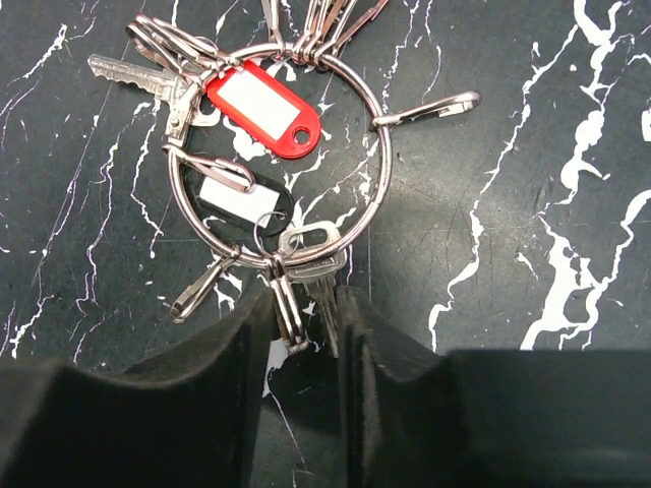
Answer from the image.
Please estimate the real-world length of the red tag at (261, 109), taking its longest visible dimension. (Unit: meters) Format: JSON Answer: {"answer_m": 0.04}
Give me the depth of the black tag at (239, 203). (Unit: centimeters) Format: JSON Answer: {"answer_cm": 15}
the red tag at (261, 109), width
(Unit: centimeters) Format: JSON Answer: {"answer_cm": 2}
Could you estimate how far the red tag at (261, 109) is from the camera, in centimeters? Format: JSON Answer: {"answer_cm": 15}
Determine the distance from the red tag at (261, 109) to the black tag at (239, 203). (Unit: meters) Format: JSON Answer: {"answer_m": 0.04}
